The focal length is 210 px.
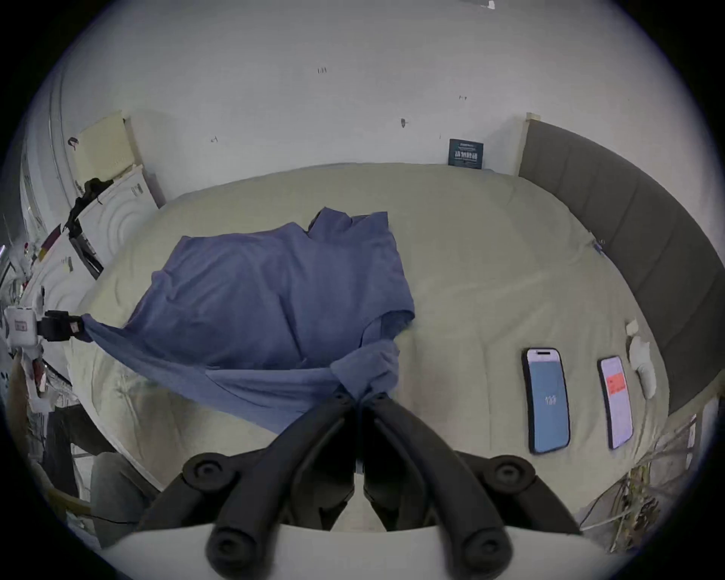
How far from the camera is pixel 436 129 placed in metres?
0.776

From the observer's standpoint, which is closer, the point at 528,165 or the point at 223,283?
the point at 223,283

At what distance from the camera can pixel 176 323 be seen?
275 mm

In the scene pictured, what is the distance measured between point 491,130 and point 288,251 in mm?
1088

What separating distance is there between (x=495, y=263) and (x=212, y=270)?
21.83 inches

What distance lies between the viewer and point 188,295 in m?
0.319

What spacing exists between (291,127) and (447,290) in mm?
1028

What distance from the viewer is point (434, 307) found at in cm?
31.1

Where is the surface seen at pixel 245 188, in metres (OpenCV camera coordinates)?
(-0.514, -0.447, 0.785)

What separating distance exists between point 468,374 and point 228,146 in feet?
4.502

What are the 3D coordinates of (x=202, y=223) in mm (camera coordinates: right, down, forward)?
(-550, -231, 584)

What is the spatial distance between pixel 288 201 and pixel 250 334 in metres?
0.480

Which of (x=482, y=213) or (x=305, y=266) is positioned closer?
(x=305, y=266)

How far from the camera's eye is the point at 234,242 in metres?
0.415

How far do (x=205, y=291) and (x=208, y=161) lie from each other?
1125 mm

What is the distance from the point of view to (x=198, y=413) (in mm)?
217

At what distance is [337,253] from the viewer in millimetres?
365

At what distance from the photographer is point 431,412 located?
0.710ft

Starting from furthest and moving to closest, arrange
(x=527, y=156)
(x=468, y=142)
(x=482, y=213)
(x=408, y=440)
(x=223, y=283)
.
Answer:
(x=468, y=142) → (x=527, y=156) → (x=482, y=213) → (x=223, y=283) → (x=408, y=440)

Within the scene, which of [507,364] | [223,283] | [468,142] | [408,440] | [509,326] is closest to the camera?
[408,440]

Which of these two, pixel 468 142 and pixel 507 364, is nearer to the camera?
pixel 507 364

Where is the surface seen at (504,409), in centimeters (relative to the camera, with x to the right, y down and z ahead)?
(17.8, 14.9, 20.4)

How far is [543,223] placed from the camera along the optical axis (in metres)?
0.434
